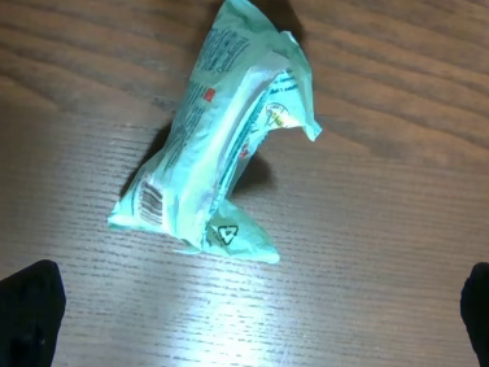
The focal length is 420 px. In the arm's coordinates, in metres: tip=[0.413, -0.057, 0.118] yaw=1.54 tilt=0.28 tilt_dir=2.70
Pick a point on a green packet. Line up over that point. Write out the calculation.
Green packet: pixel (247, 99)
Spot straight below the gripper: (235, 181)
Error right in the picture ≈ 0.005 m
Error up in the picture ≈ 0.033 m
Picture right, in the arm's axes = (cos(yaw), sin(yaw)) = (cos(1.54), sin(1.54)) = (0.031, 1.000)
Picture up, in the arm's axes = (-sin(yaw), cos(yaw)) = (-1.000, 0.031)
Move = error right · picture right + error up · picture up = 0.005 · (0.031, 1.000) + 0.033 · (-1.000, 0.031) = (-0.033, 0.006) m
Goal = tip + move = (0.413, -0.057) + (-0.033, 0.006) = (0.380, -0.051) m
Distance to move = √((-0.033)² + 0.006²) = 0.034 m
Lined up before moving (within 0.02 m)? 0.034 ≥ 0.02, so no
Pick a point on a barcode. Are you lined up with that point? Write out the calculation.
Barcode: pixel (151, 196)
Spot straight below the gripper: (235, 181)
Error right in the picture ≈ -0.036 m
Error up in the picture ≈ -0.010 m
Picture right, in the arm's axes = (cos(yaw), sin(yaw)) = (cos(1.54), sin(1.54)) = (0.031, 1.000)
Picture up, in the arm's axes = (-sin(yaw), cos(yaw)) = (-1.000, 0.031)
Move = error right · picture right + error up · picture up = -0.036 · (0.031, 1.000) + (-0.010) · (-1.000, 0.031) = (0.009, -0.036) m
Goal = tip + move = (0.413, -0.057) + (0.009, -0.036) = (0.422, -0.093) m
Distance to move = √(0.009² + (-0.036)²) = 0.037 m
Lined up (within 0.02 m)? 0.037 ≥ 0.02, so no
